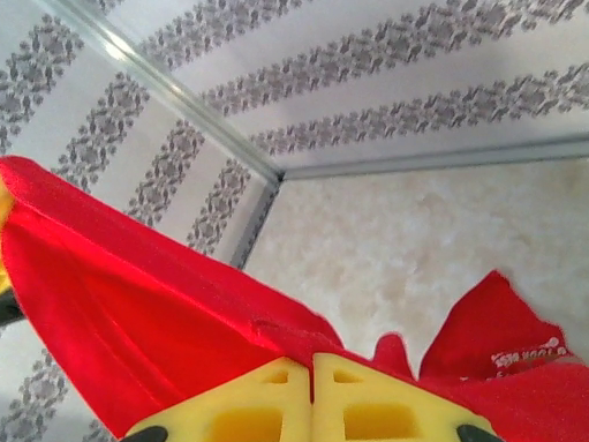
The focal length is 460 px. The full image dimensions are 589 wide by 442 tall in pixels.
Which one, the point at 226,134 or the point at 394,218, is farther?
the point at 226,134

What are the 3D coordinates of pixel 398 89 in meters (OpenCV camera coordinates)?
(0.147, -0.186, 0.631)

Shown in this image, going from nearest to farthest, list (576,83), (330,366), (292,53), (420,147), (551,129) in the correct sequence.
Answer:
1. (330,366)
2. (576,83)
3. (551,129)
4. (292,53)
5. (420,147)

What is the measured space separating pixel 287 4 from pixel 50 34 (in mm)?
408

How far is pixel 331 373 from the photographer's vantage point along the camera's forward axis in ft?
0.266

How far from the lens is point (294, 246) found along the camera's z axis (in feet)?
2.697

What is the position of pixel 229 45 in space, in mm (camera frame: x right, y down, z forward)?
(-99, -270, 689)

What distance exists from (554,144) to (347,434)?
0.618 meters

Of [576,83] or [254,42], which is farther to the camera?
[254,42]

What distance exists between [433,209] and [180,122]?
0.507 meters

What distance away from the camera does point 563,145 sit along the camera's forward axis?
56.6 cm

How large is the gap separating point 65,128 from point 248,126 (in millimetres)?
324

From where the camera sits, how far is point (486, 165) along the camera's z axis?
628 mm

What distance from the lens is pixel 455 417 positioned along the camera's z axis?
0.066 meters

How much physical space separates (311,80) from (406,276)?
1.065ft

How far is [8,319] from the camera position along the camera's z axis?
0.227 m

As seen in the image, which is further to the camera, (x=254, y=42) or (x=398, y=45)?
(x=254, y=42)

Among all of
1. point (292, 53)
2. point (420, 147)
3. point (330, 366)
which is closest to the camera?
point (330, 366)

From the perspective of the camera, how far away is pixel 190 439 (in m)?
0.062

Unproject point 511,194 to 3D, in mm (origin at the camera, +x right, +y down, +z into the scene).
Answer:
(282, -35, 579)

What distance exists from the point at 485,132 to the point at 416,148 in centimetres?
12.4

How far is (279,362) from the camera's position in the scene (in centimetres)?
8.5

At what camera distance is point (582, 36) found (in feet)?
1.472
